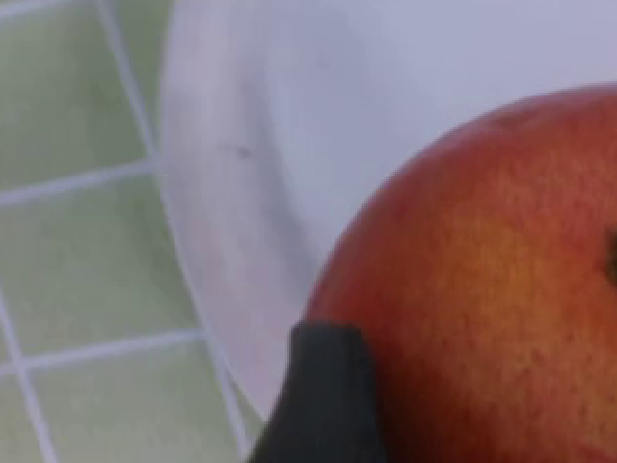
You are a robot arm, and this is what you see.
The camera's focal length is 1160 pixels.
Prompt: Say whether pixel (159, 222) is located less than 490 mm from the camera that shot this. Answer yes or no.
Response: Yes.

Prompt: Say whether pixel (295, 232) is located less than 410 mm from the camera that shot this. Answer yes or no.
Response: Yes.

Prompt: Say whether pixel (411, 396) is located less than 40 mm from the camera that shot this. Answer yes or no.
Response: No.

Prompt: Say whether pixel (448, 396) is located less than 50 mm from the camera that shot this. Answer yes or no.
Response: No.

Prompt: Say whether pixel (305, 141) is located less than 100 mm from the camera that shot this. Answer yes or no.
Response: No.

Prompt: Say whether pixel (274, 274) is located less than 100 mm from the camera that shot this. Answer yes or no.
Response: No.

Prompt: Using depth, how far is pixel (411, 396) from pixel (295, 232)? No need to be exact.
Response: ~143 mm.

